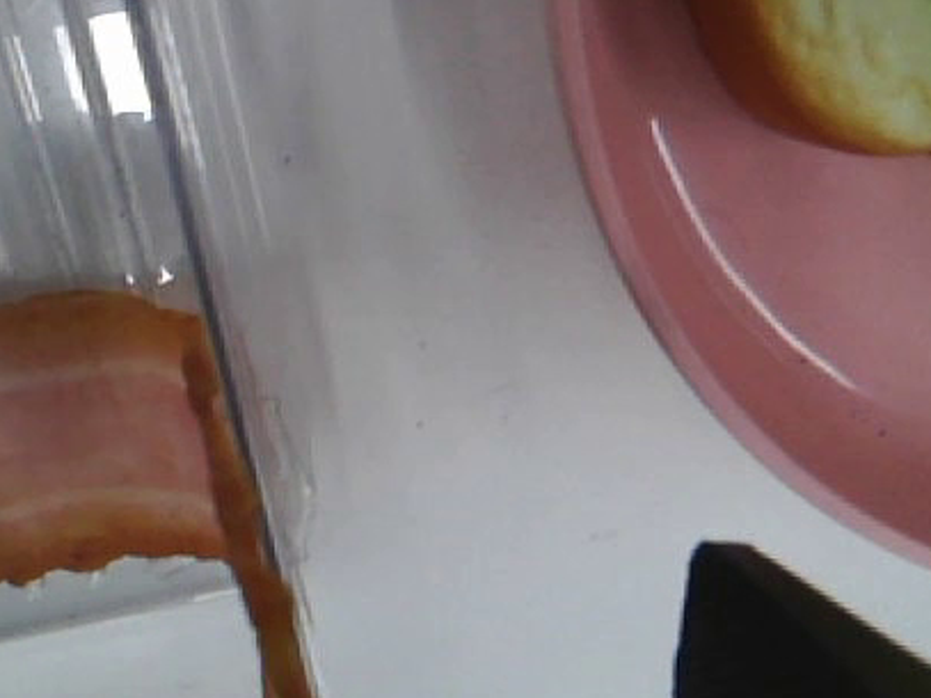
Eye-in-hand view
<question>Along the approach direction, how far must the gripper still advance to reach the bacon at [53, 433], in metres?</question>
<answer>0.062 metres.</answer>
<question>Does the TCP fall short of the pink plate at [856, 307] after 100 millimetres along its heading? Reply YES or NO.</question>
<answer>NO.</answer>
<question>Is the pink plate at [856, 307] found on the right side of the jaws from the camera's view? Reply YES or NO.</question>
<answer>YES.</answer>
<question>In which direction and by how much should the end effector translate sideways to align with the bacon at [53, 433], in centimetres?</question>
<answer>4.2 centimetres left.</answer>
